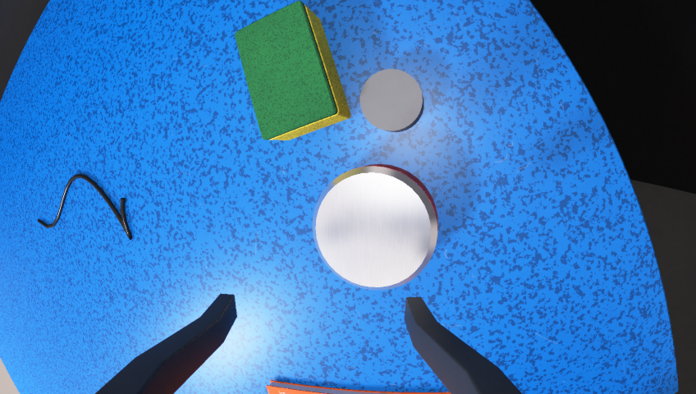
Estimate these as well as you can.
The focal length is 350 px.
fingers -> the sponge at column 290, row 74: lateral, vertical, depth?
0.8 inches to the left, 5.0 inches up and 2.9 inches forward
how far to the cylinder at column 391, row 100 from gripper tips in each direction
1.8 inches to the right, 4.3 inches up and 2.9 inches forward
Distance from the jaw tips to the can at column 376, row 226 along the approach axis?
2.3 inches
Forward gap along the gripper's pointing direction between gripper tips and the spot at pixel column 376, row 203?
2.3 inches
